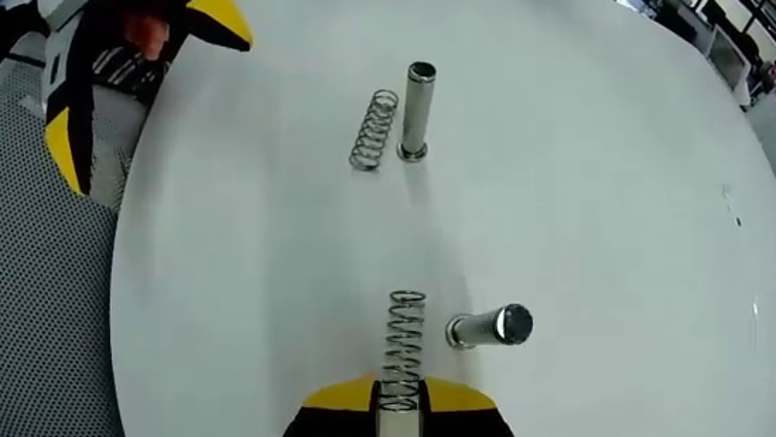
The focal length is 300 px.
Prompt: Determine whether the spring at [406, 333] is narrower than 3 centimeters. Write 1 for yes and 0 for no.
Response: 1

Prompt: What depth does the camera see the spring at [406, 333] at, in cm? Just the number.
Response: 13.0

